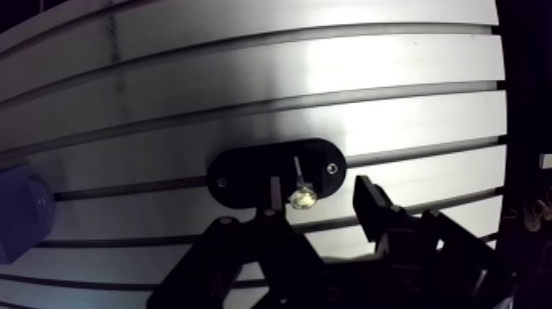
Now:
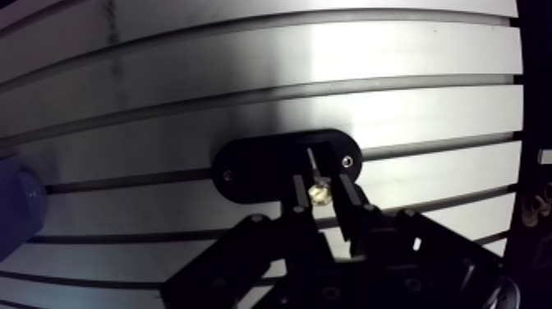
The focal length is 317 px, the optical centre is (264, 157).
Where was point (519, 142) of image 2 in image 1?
[504, 146]
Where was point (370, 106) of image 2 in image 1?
[355, 116]
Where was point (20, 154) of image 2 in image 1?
[29, 164]
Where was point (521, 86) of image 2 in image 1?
[503, 92]
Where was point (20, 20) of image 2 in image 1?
[28, 37]
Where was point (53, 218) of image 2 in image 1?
[60, 223]
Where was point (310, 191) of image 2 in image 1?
[293, 196]
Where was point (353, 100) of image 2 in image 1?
[338, 111]
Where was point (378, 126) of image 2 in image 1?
[362, 135]
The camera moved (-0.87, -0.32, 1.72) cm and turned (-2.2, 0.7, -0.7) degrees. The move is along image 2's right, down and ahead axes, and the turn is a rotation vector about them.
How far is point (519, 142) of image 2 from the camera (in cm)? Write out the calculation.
Match in image 1: (504, 146)
Lens distortion: too large to triangulate
Depth: about 21.4 cm
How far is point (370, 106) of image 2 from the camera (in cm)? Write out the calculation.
Match in image 1: (355, 116)
Lens distortion: too large to triangulate
Depth: about 21.0 cm
